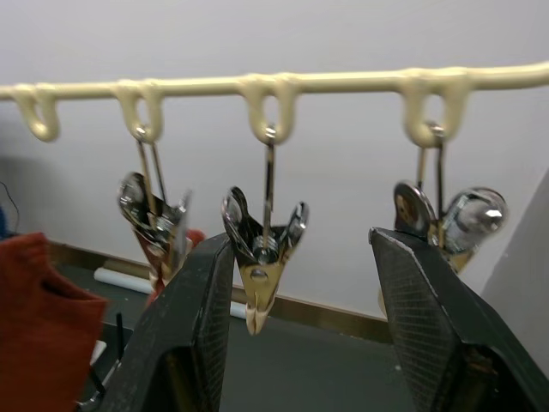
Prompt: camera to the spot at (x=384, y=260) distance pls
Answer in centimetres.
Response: 9.7 cm

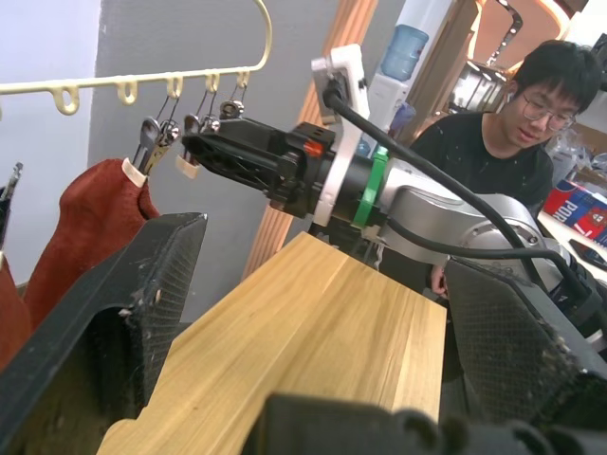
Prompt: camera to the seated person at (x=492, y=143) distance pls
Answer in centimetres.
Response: 91.8 cm

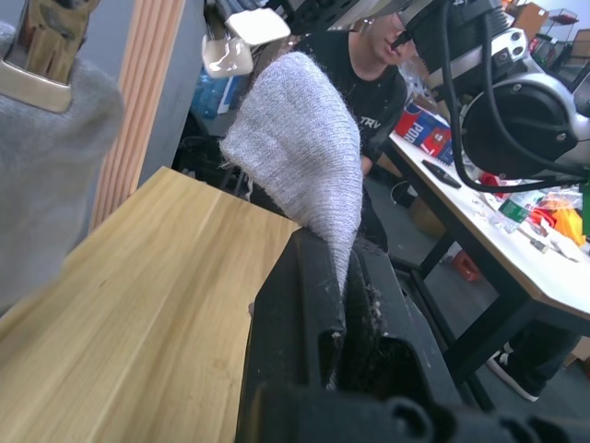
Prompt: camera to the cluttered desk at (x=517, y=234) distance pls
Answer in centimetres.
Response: 96.7 cm

